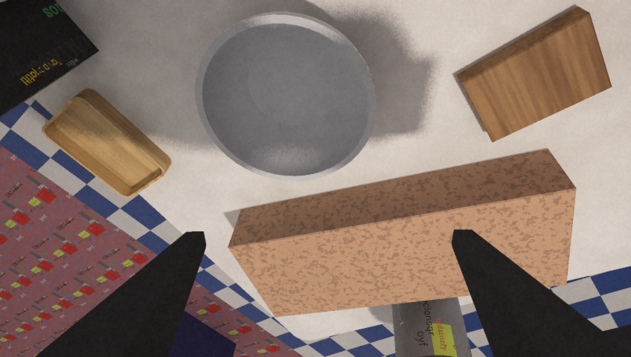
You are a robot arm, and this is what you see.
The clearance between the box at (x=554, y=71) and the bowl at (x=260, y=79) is 5 cm.
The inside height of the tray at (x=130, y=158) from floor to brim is 1 cm.
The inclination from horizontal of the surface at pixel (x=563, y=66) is 0°.
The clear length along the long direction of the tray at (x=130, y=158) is 7 cm.
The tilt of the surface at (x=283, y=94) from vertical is 90°.
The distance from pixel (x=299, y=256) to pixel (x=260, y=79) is 12 cm.
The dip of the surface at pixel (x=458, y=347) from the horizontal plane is 90°.
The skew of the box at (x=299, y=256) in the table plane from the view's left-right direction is 18°.
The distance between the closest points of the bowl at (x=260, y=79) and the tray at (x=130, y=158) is 6 cm.
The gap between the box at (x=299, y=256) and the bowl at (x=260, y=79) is 4 cm.
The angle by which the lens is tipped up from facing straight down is 38°.
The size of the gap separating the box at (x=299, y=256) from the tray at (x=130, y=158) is 6 cm.
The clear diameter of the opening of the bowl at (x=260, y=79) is 9 cm.
